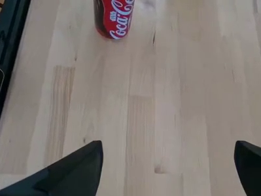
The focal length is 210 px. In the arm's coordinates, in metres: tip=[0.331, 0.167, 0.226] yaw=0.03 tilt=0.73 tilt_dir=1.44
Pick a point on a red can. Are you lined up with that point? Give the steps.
Red can: pixel (116, 18)
Spot straight below the gripper: (135, 183)
Gap right in the picture: about -0.044 m
Gap up in the picture: about 0.247 m
Picture right, in the arm's axes = (cos(yaw), sin(yaw)) = (cos(0.03), sin(0.03)) = (1.000, 0.030)
Picture up, in the arm's axes = (-sin(yaw), cos(yaw)) = (-0.030, 1.000)
Move = gap right * picture right + gap up * picture up = -0.044 * (1.000, 0.030) + 0.247 * (-0.030, 1.000) = (-0.051, 0.246) m
Target = tip + move = (0.331, 0.167) + (-0.051, 0.246) = (0.280, 0.413) m
Distance to move = sqrt((-0.051)^2 + 0.246^2) = 0.251 m
Lined up (within 0.02 m)? 0.251 >= 0.02, so no
